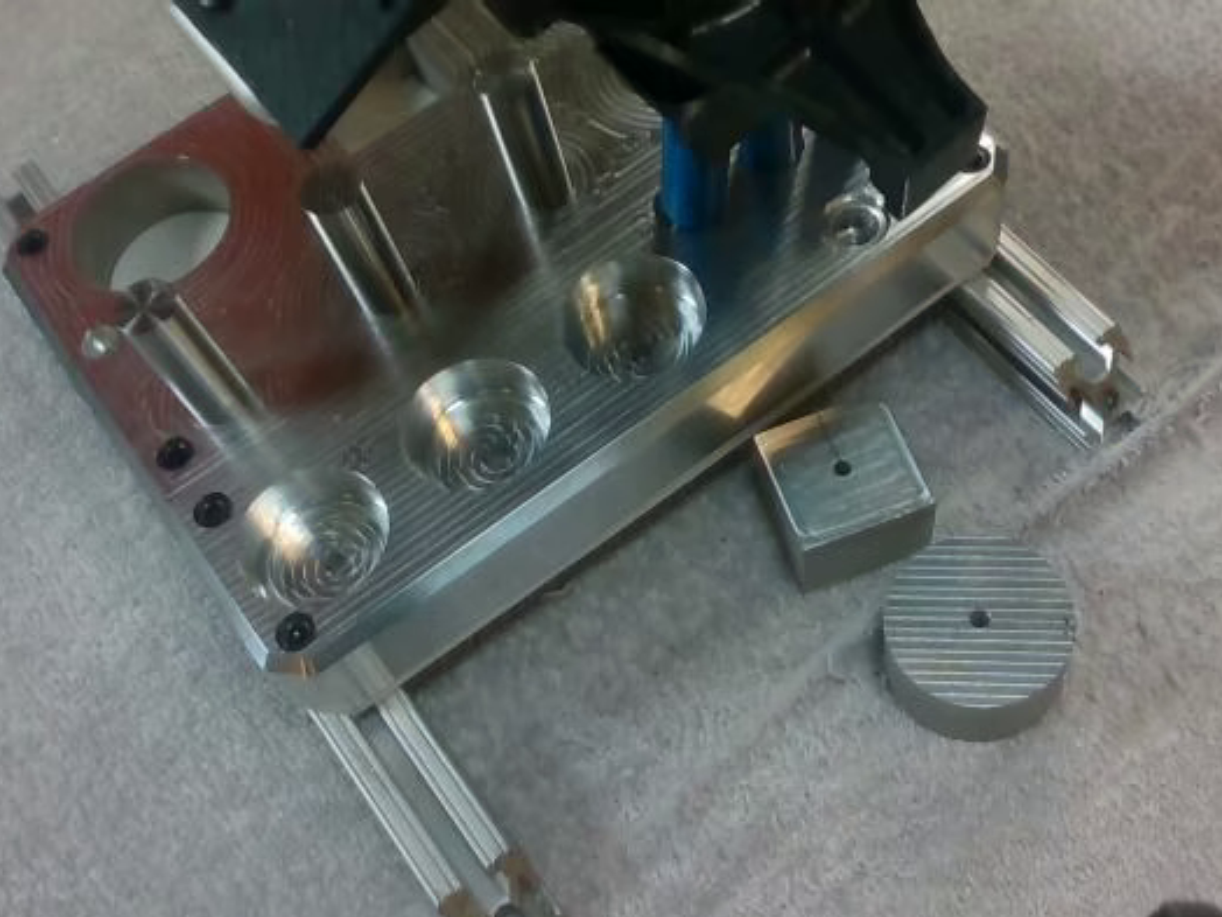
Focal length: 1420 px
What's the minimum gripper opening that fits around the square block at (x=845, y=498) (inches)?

About 1.6 inches, judging by the image.

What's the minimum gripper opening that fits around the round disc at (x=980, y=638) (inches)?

About 2.0 inches, judging by the image.

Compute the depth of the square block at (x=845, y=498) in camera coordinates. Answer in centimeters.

Looks like 39.1 centimeters.

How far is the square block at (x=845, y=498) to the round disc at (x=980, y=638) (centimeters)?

Somewhere around 5.4 centimeters.

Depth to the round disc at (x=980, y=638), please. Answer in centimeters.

37.0 centimeters or so.

